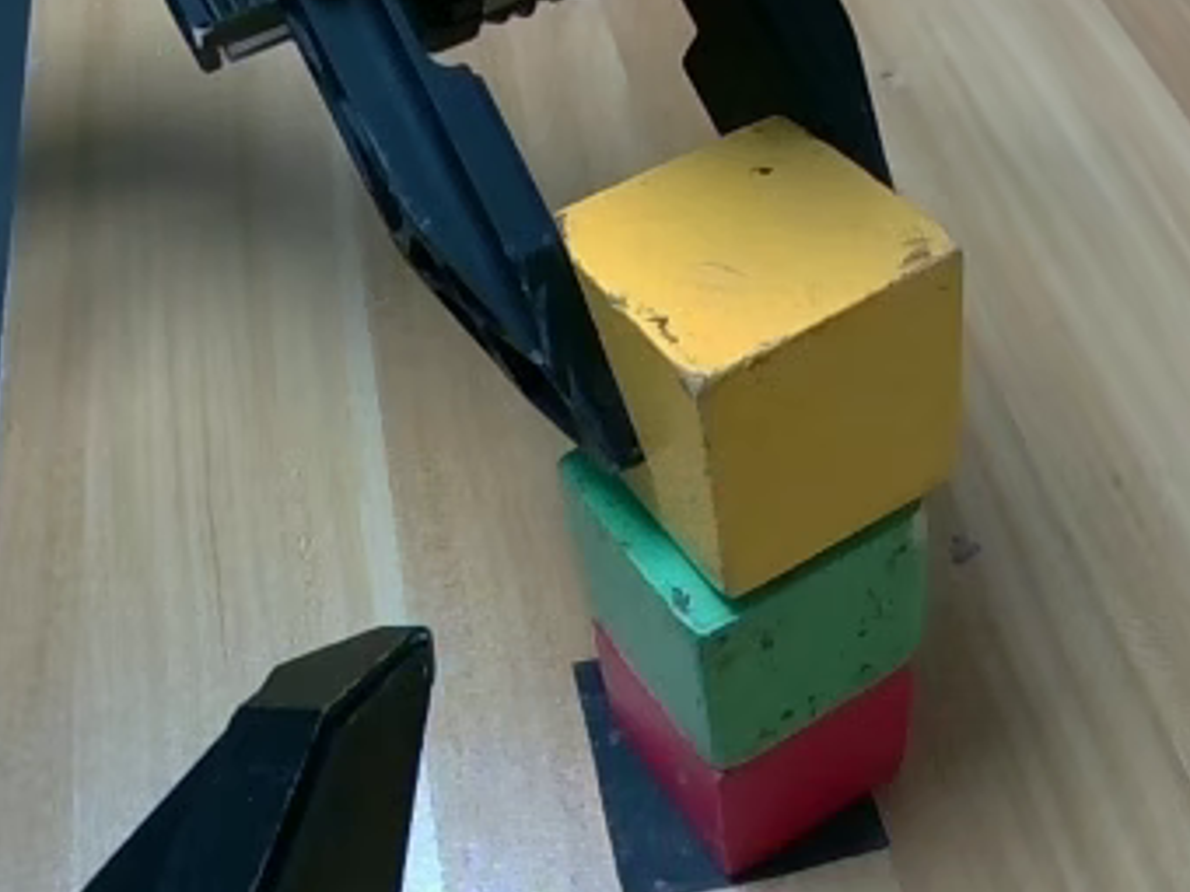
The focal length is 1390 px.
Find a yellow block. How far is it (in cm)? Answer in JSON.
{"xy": [775, 299], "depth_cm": 16.9}
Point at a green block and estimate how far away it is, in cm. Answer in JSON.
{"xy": [743, 669], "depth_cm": 20.0}
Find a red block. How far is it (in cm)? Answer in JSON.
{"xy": [761, 806], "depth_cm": 23.4}
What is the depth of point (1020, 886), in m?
0.244
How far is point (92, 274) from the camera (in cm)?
35.5
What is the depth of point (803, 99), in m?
0.200
